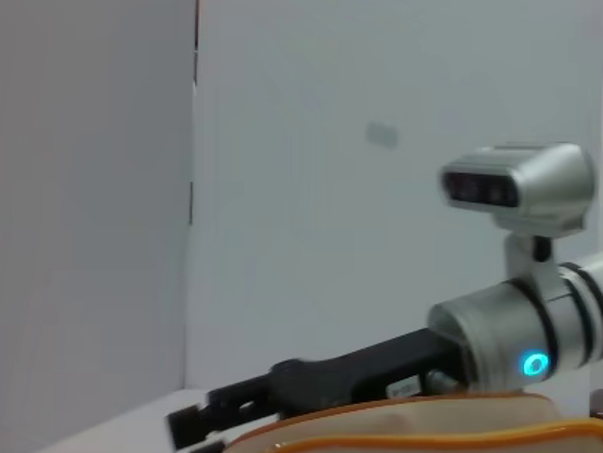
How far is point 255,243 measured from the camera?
91.5 centimetres

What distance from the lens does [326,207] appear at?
89.1cm

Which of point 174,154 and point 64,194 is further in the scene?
point 174,154

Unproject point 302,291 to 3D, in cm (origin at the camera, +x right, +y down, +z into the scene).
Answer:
(0.1, 6.4, 90.1)

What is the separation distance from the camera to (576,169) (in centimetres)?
46.5

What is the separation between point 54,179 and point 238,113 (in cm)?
25.0

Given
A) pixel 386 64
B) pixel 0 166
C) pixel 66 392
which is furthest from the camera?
pixel 386 64

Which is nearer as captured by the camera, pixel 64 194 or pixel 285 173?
pixel 64 194

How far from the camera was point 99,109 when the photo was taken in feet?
2.54

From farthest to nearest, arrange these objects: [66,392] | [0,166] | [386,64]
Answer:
[386,64] > [66,392] > [0,166]

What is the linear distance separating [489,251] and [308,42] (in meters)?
0.27

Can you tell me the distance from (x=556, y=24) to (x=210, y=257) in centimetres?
40.5

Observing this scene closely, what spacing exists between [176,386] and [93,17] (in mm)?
376

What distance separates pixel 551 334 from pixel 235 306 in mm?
473

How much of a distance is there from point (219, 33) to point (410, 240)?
0.29 m

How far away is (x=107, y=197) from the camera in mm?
792

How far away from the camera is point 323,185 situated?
0.89 metres

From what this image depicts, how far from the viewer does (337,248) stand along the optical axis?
888 millimetres

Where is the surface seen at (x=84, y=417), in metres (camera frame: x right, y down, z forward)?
(-0.181, 0.160, 0.770)

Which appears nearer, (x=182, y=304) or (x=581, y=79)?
(x=581, y=79)

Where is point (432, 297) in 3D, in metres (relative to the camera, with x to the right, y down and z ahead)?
(0.125, 0.067, 0.860)

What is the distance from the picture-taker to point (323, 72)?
89.0 cm

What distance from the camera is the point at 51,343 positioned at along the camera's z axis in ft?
2.37
